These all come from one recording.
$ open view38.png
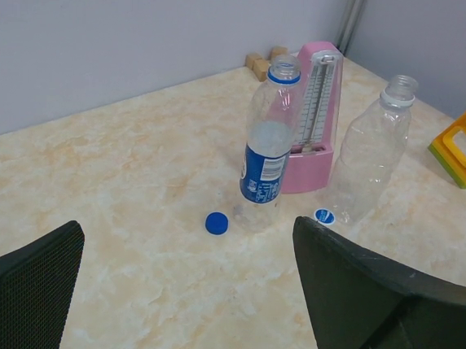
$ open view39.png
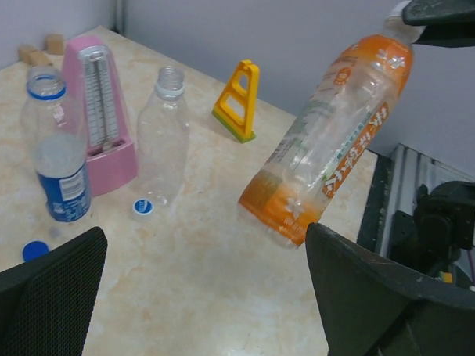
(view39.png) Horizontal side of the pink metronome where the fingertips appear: right
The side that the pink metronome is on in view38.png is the right.
